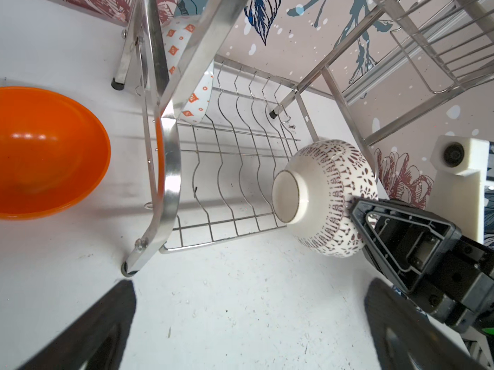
Horizontally, the orange bowl at (12, 153) is offset from the gripper to the left.
For the fingertips to be even with the orange bowl at (12, 153), the arm must advance thirteen centimetres.
